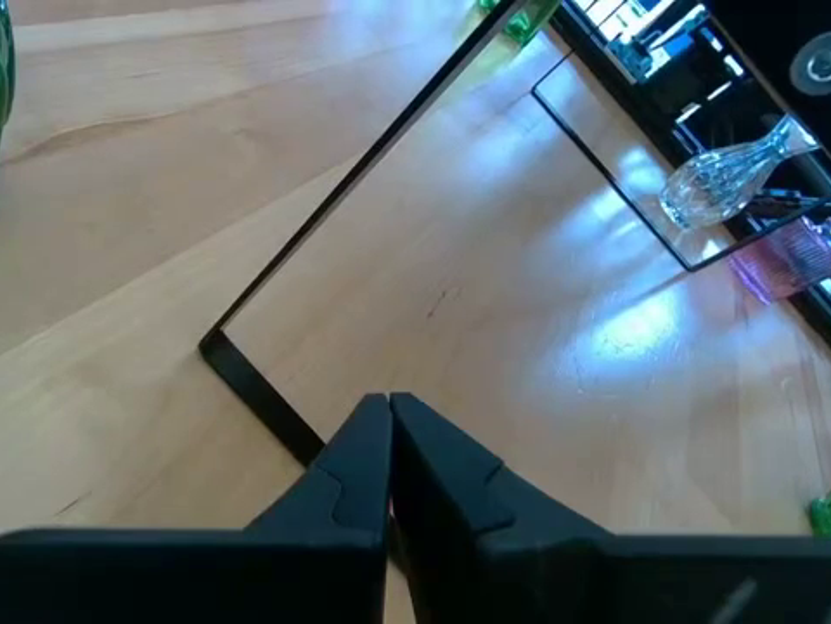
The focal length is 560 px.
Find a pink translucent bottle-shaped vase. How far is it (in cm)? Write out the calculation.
Location: (795, 259)
Edge pixels: (779, 229), (807, 286)
Size in the image = sqrt((807 - 779)**2 + (286 - 229)**2) = 64 px
True size ~ 6.2 cm
Distance from the camera = focal length * true size / size in the image = 560 * 6.2 / 64 = 54.2 cm
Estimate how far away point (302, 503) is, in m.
0.06
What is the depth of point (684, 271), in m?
0.45
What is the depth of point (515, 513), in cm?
6.2
